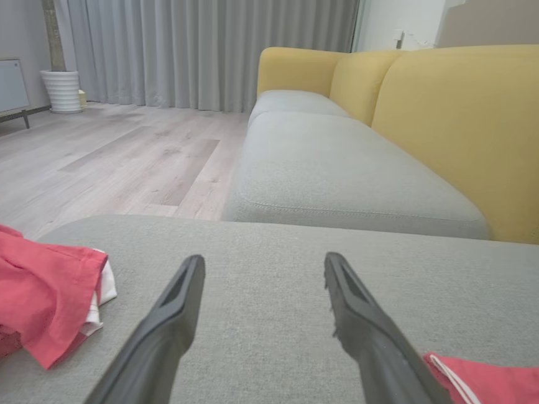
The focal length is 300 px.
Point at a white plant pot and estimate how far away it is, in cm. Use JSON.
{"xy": [61, 81], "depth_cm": 277.9}
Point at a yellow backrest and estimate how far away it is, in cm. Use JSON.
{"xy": [526, 119], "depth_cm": 60.2}
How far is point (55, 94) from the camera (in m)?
2.82
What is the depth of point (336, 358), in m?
0.24
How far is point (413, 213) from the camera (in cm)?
60.9
